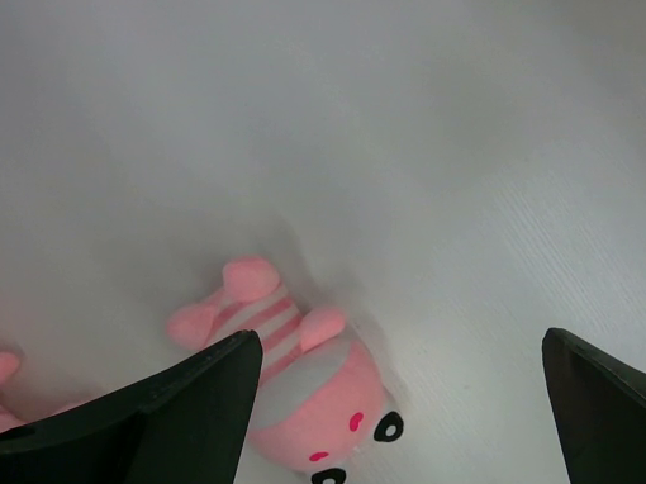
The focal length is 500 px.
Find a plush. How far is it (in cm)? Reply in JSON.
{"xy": [323, 402], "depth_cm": 37.3}
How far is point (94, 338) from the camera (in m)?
0.438
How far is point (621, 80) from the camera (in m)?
0.466
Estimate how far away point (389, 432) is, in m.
0.417
